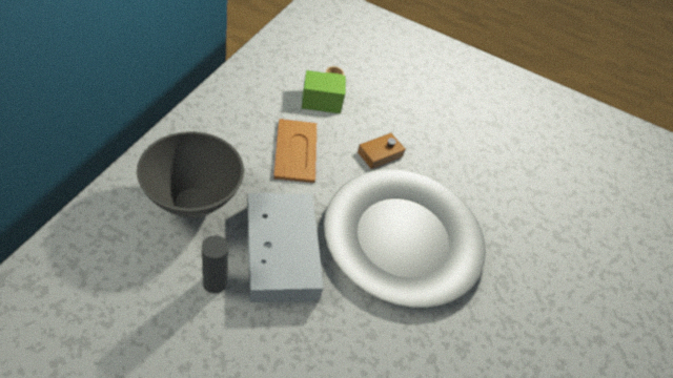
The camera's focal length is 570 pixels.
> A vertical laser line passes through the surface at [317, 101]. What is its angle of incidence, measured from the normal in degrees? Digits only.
90
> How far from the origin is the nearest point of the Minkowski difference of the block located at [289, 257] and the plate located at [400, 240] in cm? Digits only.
1.4
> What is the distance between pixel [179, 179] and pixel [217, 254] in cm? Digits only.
19.1
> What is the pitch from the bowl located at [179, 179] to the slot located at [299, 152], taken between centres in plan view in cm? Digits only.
18.4
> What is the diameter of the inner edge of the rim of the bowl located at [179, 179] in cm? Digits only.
13.0
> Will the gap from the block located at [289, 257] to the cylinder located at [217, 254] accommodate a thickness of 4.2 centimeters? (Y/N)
N
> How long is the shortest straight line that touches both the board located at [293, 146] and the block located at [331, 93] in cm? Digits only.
3.6
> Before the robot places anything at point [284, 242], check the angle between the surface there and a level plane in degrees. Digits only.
0
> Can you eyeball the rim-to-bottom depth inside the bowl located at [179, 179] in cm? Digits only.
7.1
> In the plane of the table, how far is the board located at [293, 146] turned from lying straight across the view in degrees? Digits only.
90
